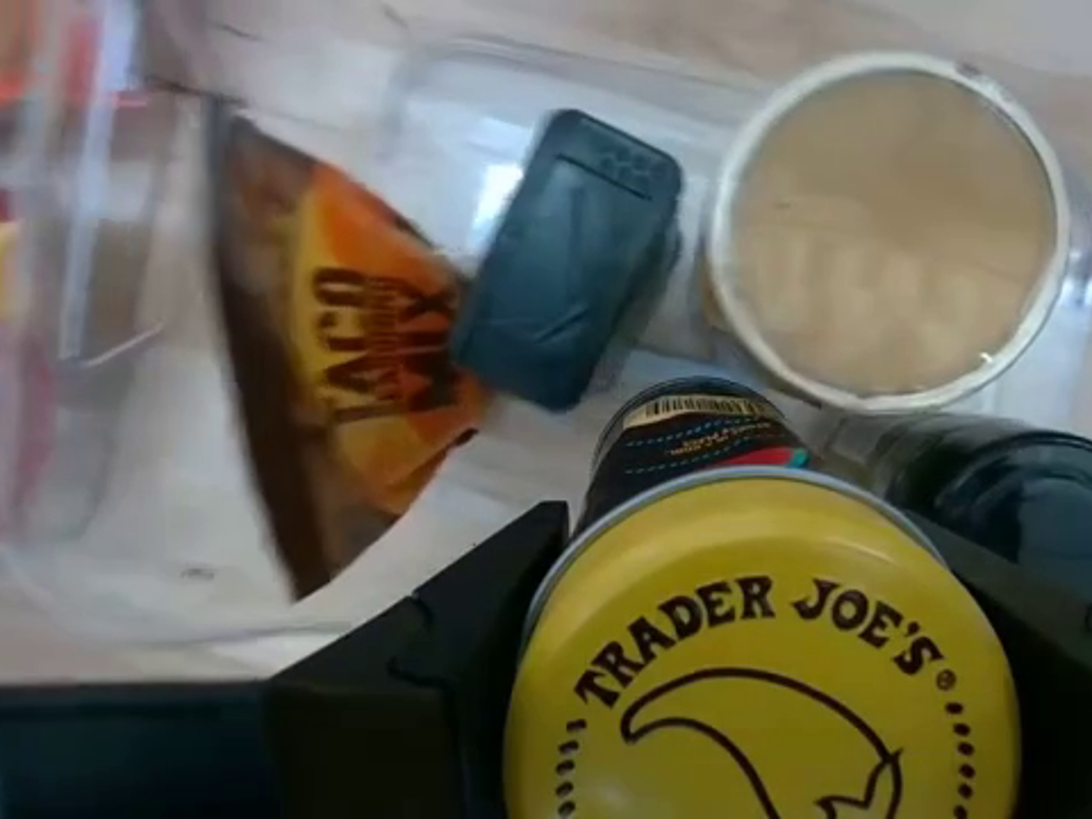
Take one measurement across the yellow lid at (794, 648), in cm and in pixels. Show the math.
Actual size ~ 4.2 cm
Edges: (526, 648), (999, 648)
Size in pixels = 999 - 526 = 473 px
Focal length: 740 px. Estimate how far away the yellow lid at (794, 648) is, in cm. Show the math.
Depth = focal length * actual size / size in pixels = 740 * 4.2 / 473 = 6.6 cm
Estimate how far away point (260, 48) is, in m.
0.232
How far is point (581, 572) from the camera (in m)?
0.067
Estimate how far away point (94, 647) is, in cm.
24.6
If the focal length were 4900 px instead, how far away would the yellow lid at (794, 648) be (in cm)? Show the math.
Depth = focal length * actual size / size in pixels = 4900 * 4.2 / 473 = 43.5 cm
